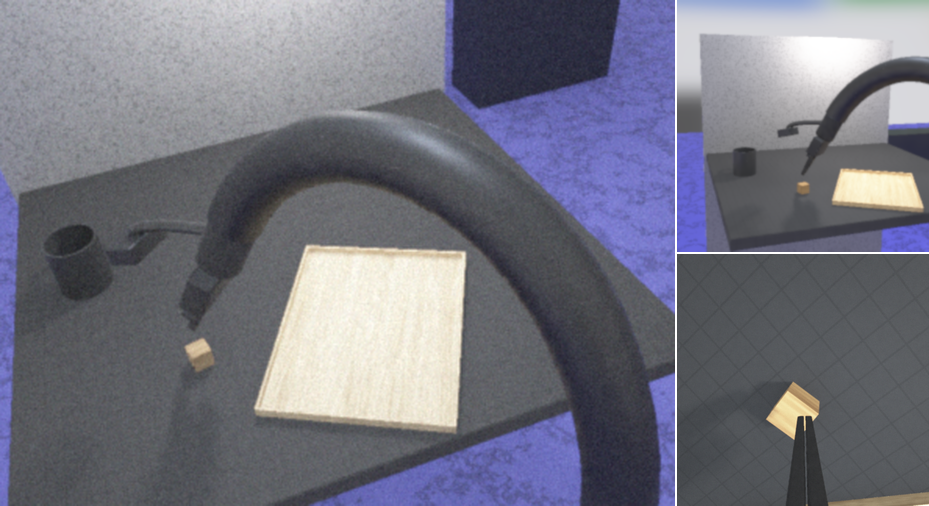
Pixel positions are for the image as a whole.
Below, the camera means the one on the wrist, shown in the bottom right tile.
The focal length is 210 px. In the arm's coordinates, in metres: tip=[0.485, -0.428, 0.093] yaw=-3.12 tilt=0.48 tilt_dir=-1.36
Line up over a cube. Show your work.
Cube: at (792, 409)
Going straight down, the gripper lands at: (810, 393)
Gap right in the picture ≈ -0.010 m
Gap up in the picture ≈ -0.003 m
Picture right, in the arm's axes = (cos(yaw), sin(yaw)) = (cos(-3.12), sin(-3.12)) = (-1.000, -0.022)
Picture up, in the arm's axes = (-sin(yaw), cos(yaw)) = (0.022, -1.000)
Move = gap right × picture right + gap up × picture up = -0.010 × (-1.000, -0.022) + (-0.003) × (0.022, -1.000) = (0.010, 0.003) m
New position = tip + move = (0.485, -0.428) + (0.010, 0.003) = (0.495, -0.425) m
Distance to move = √(0.010² + 0.003²) = 0.010 m
Lined up before the move (within 0.02 m)? 0.010 < 0.02, so yes
